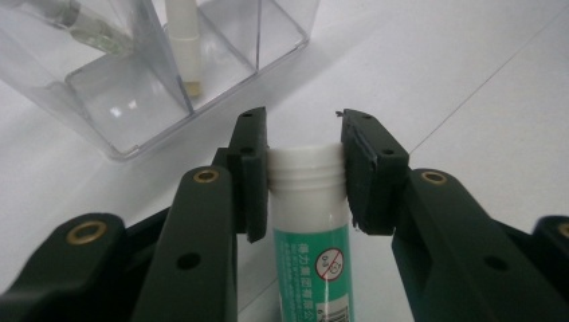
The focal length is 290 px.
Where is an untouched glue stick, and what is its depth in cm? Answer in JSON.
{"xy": [306, 177], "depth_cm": 9.7}
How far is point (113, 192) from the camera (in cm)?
13.1
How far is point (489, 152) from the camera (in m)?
0.16
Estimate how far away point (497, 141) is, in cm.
16.2
